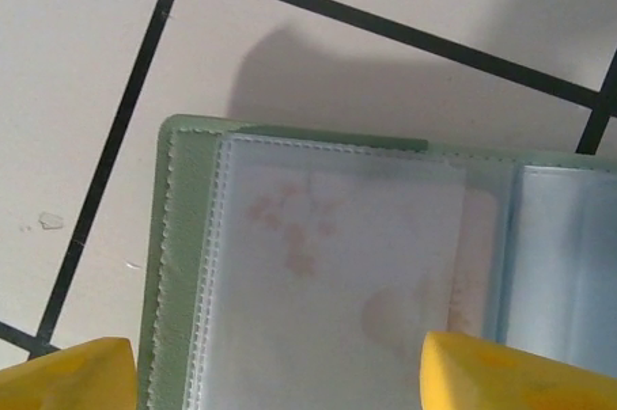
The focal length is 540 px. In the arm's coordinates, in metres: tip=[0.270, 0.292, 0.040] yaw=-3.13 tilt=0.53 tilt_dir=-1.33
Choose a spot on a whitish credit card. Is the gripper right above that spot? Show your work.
Whitish credit card: pixel (352, 269)
Spot straight below the gripper: (289, 326)
Gap right in the picture ~ 0.014 m
Gap up in the picture ~ 0.013 m
Picture right, in the arm's axes = (cos(yaw), sin(yaw)) = (cos(-3.13), sin(-3.13)) = (-1.000, -0.012)
Picture up, in the arm's axes = (-sin(yaw), cos(yaw)) = (0.012, -1.000)
Move = gap right * picture right + gap up * picture up = 0.014 * (-1.000, -0.012) + 0.013 * (0.012, -1.000) = (-0.014, -0.013) m
New position = tip + move = (0.270, 0.292) + (-0.014, -0.013) = (0.256, 0.279) m
Distance to move = sqrt((-0.014)**2 + (-0.013)**2) = 0.019 m
Lined up (within 0.02 m)? 0.019 < 0.02, so yes
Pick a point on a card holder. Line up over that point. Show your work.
Card holder: pixel (186, 243)
Spot straight below the gripper: (289, 326)
Gap right in the picture ~ -0.024 m
Gap up in the picture ~ 0.018 m
Picture right, in the arm's axes = (cos(yaw), sin(yaw)) = (cos(-3.13), sin(-3.13)) = (-1.000, -0.012)
Picture up, in the arm's axes = (-sin(yaw), cos(yaw)) = (0.012, -1.000)
Move = gap right * picture right + gap up * picture up = -0.024 * (-1.000, -0.012) + 0.018 * (0.012, -1.000) = (0.024, -0.018) m
New position = tip + move = (0.270, 0.292) + (0.024, -0.018) = (0.294, 0.274) m
Distance to move = sqrt(0.024**2 + (-0.018)**2) = 0.030 m
Lined up to begin with (within 0.02 m)? 0.030 >= 0.02, so no
